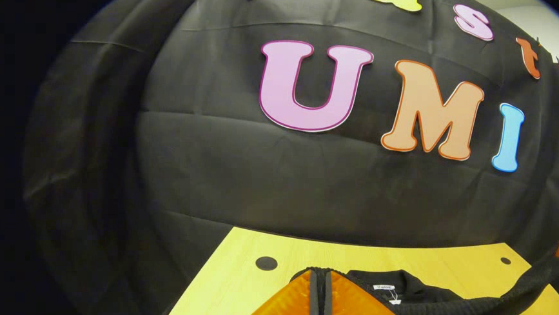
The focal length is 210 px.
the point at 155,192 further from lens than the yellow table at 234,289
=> yes
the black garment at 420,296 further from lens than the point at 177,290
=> no
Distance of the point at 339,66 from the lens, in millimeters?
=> 484
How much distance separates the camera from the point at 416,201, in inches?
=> 19.1
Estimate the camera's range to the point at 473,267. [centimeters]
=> 31.5
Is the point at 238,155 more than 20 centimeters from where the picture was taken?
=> yes
